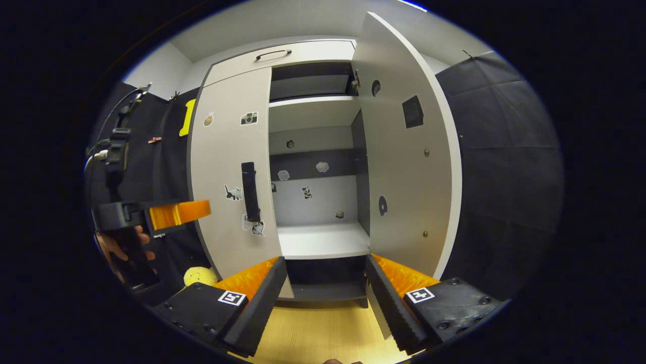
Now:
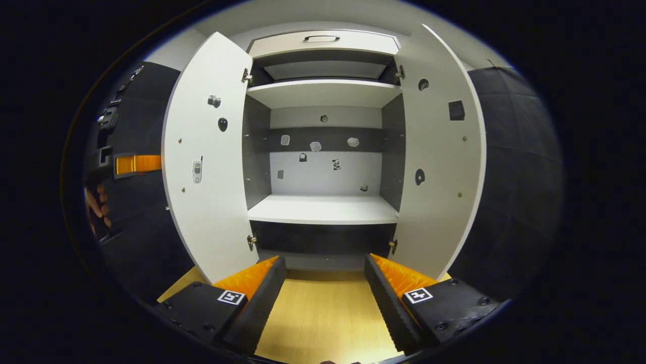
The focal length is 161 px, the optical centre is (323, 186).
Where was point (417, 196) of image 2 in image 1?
[384, 225]
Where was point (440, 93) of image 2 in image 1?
[393, 94]
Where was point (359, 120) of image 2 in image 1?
[328, 141]
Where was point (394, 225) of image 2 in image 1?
[370, 257]
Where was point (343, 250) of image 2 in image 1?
[322, 282]
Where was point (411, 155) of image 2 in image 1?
[375, 178]
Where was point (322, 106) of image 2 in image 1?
[287, 130]
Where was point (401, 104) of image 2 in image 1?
[361, 117]
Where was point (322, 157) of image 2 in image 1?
[292, 186]
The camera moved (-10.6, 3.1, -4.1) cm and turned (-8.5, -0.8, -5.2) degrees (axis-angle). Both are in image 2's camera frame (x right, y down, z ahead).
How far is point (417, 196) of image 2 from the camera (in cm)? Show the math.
In image 1: (384, 225)
Lens distortion: too large to triangulate
Estimated depth ≈ 33.3 cm
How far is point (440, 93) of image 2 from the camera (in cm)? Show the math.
In image 1: (393, 94)
Lens distortion: too large to triangulate
Estimated depth ≈ 19.1 cm
